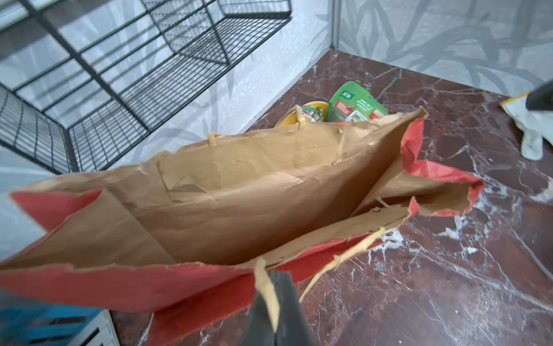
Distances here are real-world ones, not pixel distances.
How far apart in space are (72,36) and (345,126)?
402mm

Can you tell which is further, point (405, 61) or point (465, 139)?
point (405, 61)

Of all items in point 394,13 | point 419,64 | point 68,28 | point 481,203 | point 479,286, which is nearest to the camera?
point 68,28

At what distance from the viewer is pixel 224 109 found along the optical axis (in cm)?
54.1

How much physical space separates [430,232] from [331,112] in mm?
306

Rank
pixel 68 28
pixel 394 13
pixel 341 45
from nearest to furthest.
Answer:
1. pixel 68 28
2. pixel 394 13
3. pixel 341 45

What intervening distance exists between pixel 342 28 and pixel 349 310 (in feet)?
2.659

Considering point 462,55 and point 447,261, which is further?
point 462,55

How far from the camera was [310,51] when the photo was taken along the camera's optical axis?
2.287 ft

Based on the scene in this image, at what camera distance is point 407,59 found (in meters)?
0.635

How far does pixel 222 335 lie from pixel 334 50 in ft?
2.726

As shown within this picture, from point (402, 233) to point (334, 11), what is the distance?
690mm

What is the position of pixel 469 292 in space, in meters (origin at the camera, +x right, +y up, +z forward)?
(0.311, -0.180, 0.316)

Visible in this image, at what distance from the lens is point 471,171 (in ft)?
1.337

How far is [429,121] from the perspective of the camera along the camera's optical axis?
48.4cm

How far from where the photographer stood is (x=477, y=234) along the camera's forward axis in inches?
13.85

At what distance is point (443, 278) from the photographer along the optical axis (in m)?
0.331

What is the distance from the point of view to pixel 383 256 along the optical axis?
36.3 cm

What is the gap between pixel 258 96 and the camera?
61.5cm

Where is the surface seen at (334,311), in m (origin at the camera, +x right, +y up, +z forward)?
(0.099, -0.223, 0.337)

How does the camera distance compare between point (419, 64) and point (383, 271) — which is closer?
point (383, 271)

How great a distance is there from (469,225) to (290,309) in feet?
1.507

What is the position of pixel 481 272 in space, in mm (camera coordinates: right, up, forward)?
(339, -155, 325)
